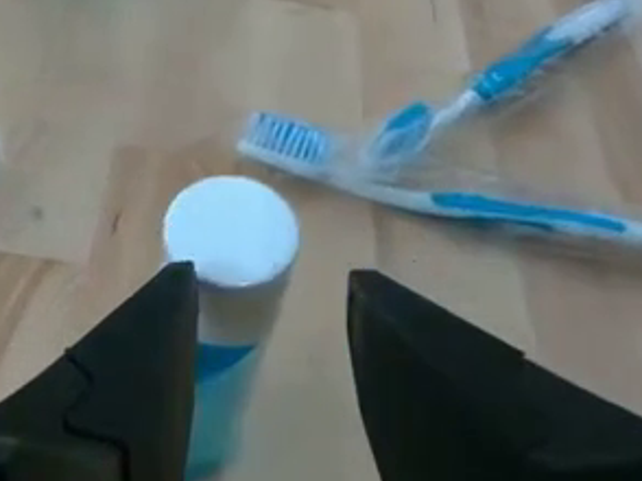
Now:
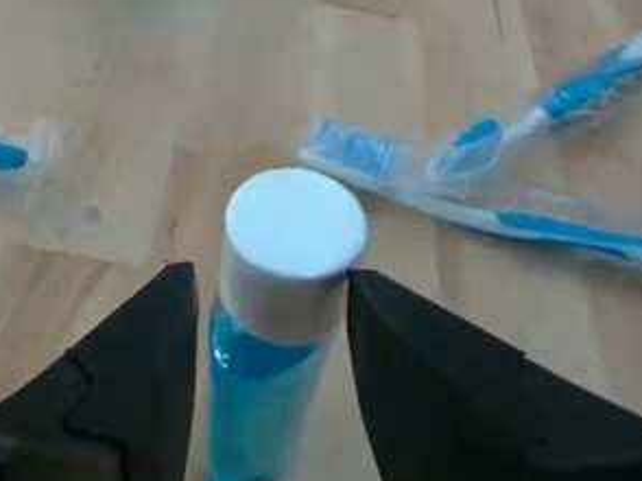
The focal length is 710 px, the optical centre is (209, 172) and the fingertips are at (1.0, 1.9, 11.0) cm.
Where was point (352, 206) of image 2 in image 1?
[282, 210]
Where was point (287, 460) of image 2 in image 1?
[229, 448]
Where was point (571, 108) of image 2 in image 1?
[500, 89]
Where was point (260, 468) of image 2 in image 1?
[201, 454]
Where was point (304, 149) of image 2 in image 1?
[242, 141]
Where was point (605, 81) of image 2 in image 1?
[533, 62]
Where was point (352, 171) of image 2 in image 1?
[289, 160]
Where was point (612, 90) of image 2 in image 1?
[539, 71]
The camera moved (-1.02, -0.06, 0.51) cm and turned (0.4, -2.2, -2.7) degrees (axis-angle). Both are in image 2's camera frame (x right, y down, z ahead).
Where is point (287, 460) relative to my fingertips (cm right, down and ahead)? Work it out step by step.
Same point in image 1: (229, 448)
Lens distortion: small
Corrected for the turn = (229, 448) rotated by (-0.4, 2.2, 2.7) degrees = (243, 455)
Disparity in x = 243 - 287 = -44 px
Pixels from centre = 243 - 209 = 34 px
Depth = (focal length · move right - pixels from centre · move ahead) / disparity = (710 · (-1.02) - 34 · 0.51) / (-44) = (-724.2 - 17.34) / (-44) = -741.54 / (-44) = 16.9 cm
Right of the camera = (x - centre x) · depth / focal length = (287 - 209) · 16.9 / 710 = 1.9 cm
Down from the camera = (y - centre y) · depth / focal length = (460 - 172) · 16.9 / 710 = 6.9 cm
Offset = (right, down, depth) - fingertips = (1.9, 6.9, 16.9) - (1.0, 1.9, 11.0) = (0.9, 5.0, 5.9) cm
Is that point where the fingertips would close? no
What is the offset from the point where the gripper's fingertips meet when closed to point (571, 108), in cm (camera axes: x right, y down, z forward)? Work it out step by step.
Same point in image 1: (500, 89)
Lens distortion: small
Corrected for the turn = (500, 89) rotated by (-0.4, 2.2, 2.7) degrees = (536, 107)
Disparity in x = 536 - 571 = -35 px
Pixels from centre = 536 - 209 = 327 px
Depth = (focal length · move right - pixels from centre · move ahead) / disparity = (710 · (-1.02) - 327 · 0.51) / (-35) = (-724.2 - 166.77) / (-35) = -890.97 / (-35) = 25.5 cm
Right of the camera = (x - centre x) · depth / focal length = (571 - 209) · 25.5 / 710 = 13.0 cm
Down from the camera = (y - centre y) · depth / focal length = (108 - 172) · 25.5 / 710 = -2.3 cm
Offset = (right, down, depth) - fingertips = (13.0, -2.3, 25.5) - (1.0, 1.9, 11.0) = (12.0, -4.2, 14.5) cm
Is that point where the fingertips would close? no
